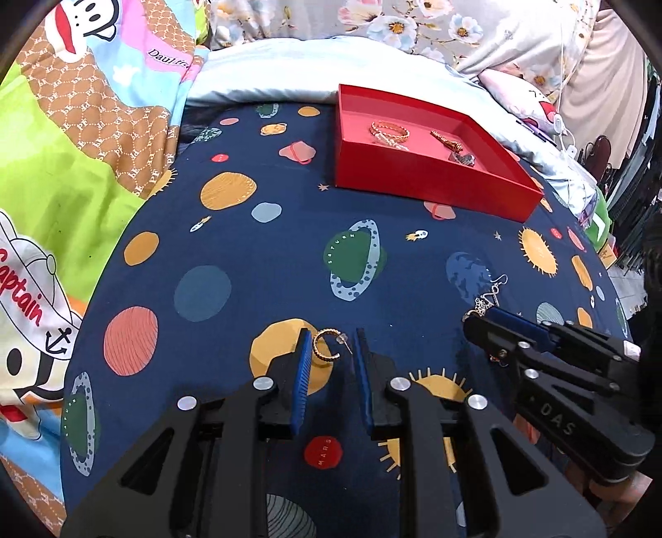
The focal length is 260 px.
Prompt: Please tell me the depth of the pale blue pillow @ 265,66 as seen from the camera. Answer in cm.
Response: Depth: 41.1cm.

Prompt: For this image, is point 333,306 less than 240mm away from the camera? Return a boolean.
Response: true

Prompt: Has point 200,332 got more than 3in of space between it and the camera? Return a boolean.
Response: true

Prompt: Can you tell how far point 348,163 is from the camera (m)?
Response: 0.206m or so.

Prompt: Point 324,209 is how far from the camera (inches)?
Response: Its depth is about 8.3in.

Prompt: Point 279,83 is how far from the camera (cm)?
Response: Depth: 33.6cm.

